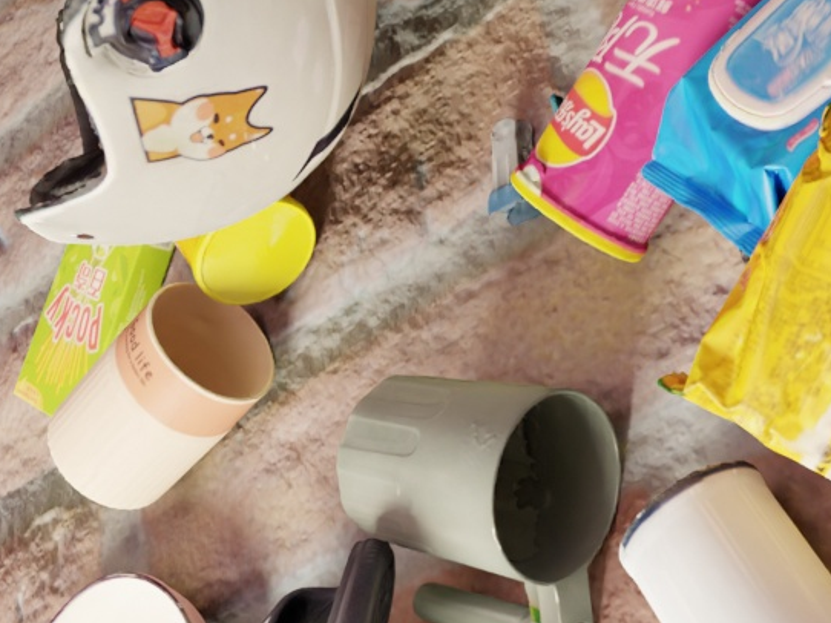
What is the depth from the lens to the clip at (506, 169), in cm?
71.9
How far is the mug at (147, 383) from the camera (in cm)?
80.4
